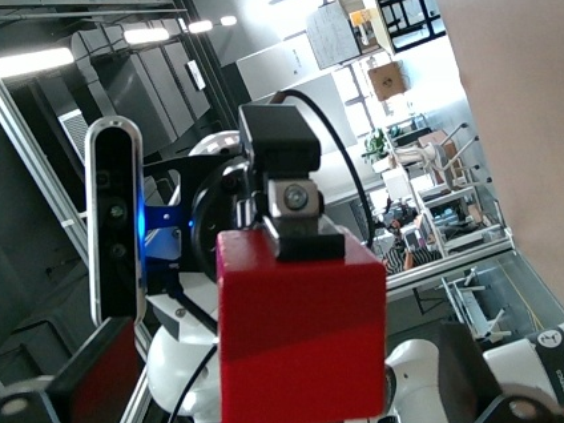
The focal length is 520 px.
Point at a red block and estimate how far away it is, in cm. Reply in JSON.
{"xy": [301, 322], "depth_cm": 14.6}
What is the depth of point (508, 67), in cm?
92.4
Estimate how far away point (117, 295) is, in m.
0.267
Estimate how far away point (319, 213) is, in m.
0.167
